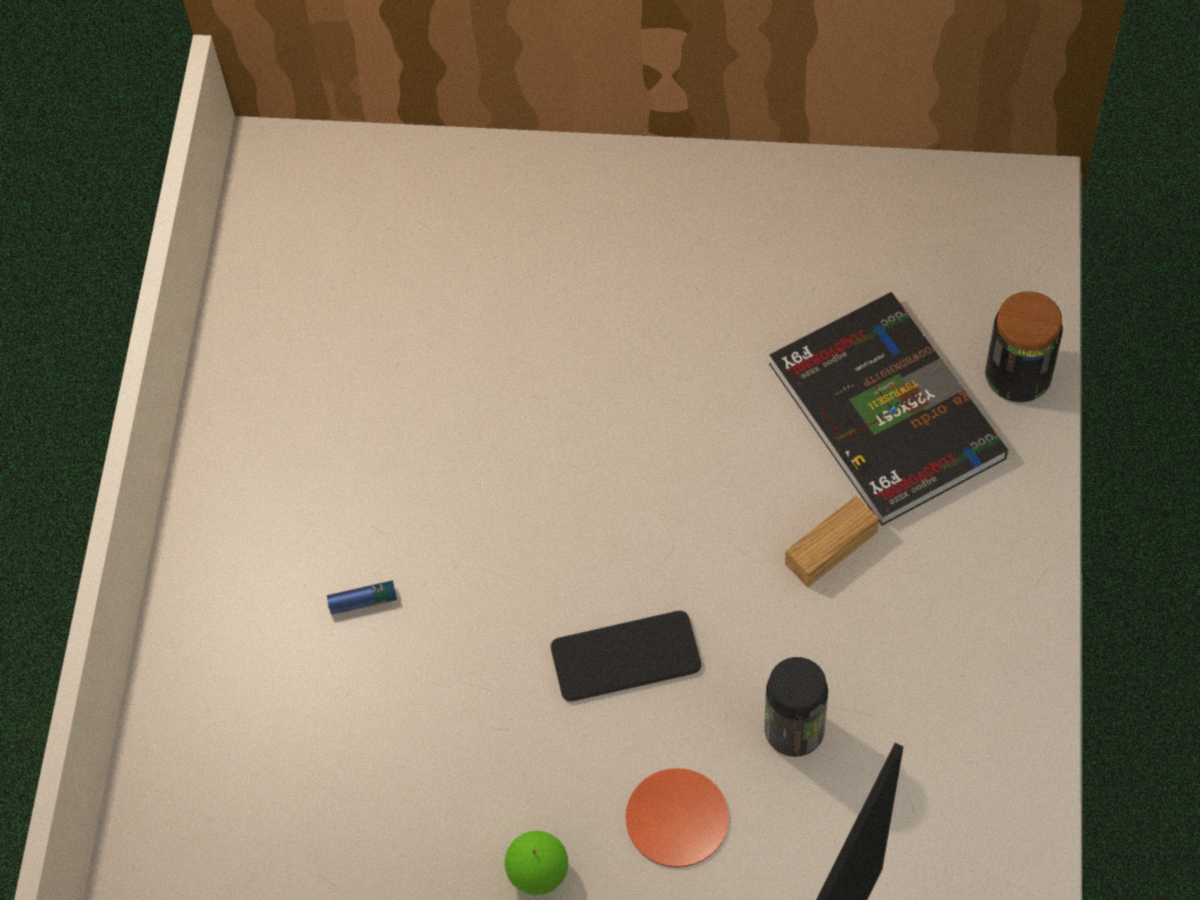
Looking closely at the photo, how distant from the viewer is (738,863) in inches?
95.74

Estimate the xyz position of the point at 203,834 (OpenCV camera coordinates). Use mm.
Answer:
(-392, 380, 2470)

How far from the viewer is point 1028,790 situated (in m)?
2.454

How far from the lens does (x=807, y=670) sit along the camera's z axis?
2392mm

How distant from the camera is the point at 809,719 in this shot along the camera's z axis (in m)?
2.394

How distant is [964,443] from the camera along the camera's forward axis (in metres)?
2.617

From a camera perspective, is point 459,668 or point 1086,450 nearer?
point 459,668

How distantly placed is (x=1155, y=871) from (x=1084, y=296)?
893 mm

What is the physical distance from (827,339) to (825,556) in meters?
0.265

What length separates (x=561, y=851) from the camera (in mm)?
2398

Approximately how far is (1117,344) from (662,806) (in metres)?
1.498

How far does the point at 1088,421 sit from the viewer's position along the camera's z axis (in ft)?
11.885

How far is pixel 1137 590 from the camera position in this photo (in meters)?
3.492

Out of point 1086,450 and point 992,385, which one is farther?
point 1086,450

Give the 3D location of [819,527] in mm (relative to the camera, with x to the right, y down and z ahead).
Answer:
(225, 80, 2564)

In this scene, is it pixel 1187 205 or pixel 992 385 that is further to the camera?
pixel 1187 205

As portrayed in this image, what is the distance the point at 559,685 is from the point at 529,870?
0.711 feet

